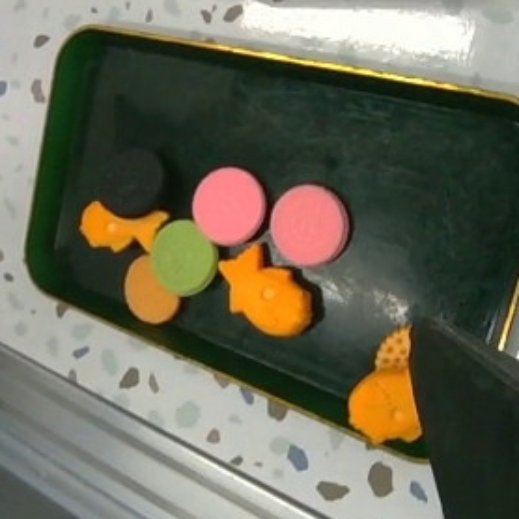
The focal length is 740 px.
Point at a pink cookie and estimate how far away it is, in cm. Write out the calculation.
Position in the image: (310, 223)
Edge pixels: (309, 185), (309, 266)
Size in pixels = 266 - 185 = 81 px
True size ≈ 4.3 cm
Depth = focal length * true size / size in pixels = 740 * 4.3 / 81 = 39.3 cm
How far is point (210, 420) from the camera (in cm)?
45.7
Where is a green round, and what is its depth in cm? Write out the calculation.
Position in the image: (182, 251)
Edge pixels: (160, 281), (204, 238)
Size in pixels = sqrt((204 - 160)^2 + (281 - 238)^2) = 62 px
True size ≈ 3.8 cm
Depth = focal length * true size / size in pixels = 740 * 3.8 / 62 = 45.4 cm
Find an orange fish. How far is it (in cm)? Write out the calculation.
Position in the image: (266, 292)
Edge pixels: (230, 260), (302, 331)
Size in pixels = sqrt((302 - 230)^2 + (331 - 260)^2) = 101 px
True size ≈ 5.9 cm
Depth = focal length * true size / size in pixels = 740 * 5.9 / 101 = 43.2 cm
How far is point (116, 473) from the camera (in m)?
0.498
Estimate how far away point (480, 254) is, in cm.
35.8
